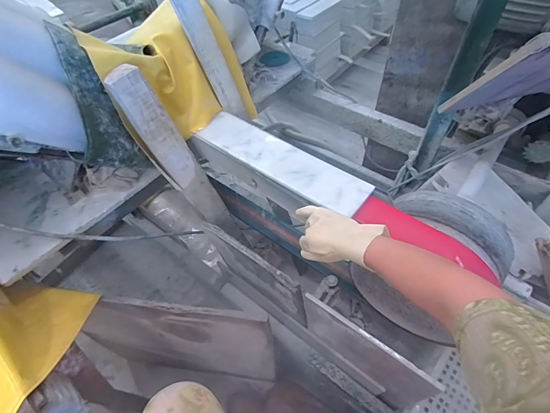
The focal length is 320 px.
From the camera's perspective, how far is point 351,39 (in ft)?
6.580

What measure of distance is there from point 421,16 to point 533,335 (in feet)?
3.762

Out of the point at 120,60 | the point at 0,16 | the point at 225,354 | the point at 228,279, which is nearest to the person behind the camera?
the point at 0,16

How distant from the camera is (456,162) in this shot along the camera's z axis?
934mm

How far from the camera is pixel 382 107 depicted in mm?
1412

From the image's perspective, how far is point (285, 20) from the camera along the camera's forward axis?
168.5cm

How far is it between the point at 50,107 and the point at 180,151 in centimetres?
24.7

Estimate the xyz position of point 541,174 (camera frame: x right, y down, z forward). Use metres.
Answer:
(0.824, -0.098, 0.989)

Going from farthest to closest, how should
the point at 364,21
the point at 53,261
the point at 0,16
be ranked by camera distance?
the point at 364,21 > the point at 53,261 > the point at 0,16

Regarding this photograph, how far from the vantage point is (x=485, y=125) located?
0.974 meters

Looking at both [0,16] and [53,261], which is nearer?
[0,16]

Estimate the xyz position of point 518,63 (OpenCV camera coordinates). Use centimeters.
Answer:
(42.6, -25.0, 56.0)

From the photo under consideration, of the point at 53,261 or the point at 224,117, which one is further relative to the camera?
the point at 53,261

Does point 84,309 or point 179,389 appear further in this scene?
point 84,309

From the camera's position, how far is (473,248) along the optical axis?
574 millimetres

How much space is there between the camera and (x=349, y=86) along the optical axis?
7.244ft

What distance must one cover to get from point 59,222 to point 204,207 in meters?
0.315

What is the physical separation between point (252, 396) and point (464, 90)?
1.120 meters

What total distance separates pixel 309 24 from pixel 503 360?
1.760m

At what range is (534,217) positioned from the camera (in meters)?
0.898

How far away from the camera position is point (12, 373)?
43.6 cm

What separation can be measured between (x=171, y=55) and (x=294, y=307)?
27.13 inches

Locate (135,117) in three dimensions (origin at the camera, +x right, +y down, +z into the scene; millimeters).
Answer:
(-270, -173, 619)
